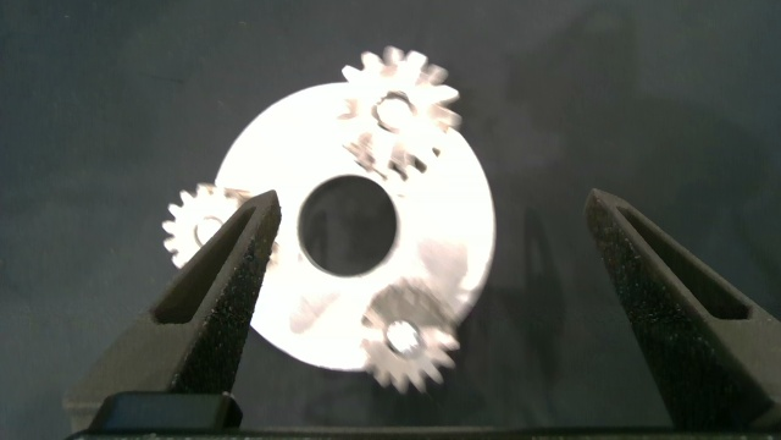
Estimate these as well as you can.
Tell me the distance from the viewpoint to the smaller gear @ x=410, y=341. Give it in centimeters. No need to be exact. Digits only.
16
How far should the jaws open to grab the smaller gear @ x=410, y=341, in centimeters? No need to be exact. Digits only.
4
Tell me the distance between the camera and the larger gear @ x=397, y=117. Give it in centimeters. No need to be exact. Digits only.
16
